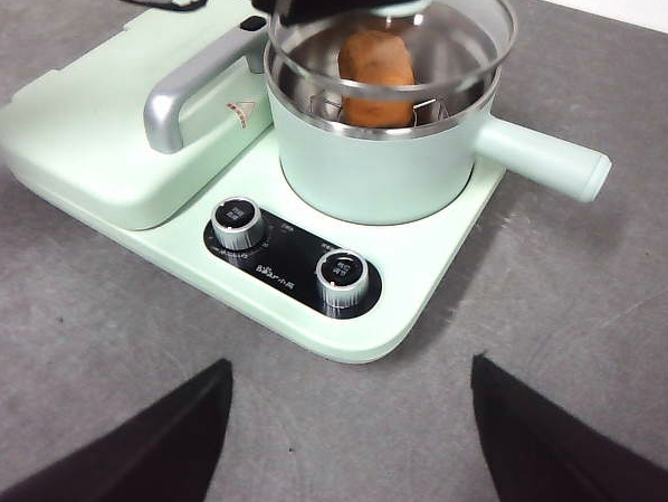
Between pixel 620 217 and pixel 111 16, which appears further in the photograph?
pixel 111 16

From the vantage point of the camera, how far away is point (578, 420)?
0.086 m

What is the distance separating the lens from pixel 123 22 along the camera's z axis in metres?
0.633

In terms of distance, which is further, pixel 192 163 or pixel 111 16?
pixel 111 16

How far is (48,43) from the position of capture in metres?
0.611

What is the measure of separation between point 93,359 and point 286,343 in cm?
13.6

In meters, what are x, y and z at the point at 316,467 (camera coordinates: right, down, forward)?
(-0.011, 0.135, 0.315)

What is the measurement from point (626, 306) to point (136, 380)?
361 millimetres

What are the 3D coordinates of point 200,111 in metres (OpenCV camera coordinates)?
(-0.098, -0.103, 0.375)

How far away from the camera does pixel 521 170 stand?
32.3cm

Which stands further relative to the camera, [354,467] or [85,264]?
[85,264]

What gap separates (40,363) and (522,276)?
0.363 metres

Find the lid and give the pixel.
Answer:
(480, 26)

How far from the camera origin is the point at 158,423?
90 millimetres

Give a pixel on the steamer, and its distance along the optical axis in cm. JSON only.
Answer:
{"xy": [374, 154], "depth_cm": 30.6}

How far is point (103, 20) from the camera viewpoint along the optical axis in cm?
63.7

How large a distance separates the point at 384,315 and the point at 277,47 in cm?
19.2

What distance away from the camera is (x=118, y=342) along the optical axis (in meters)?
0.372

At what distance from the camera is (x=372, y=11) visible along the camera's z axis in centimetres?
31.0
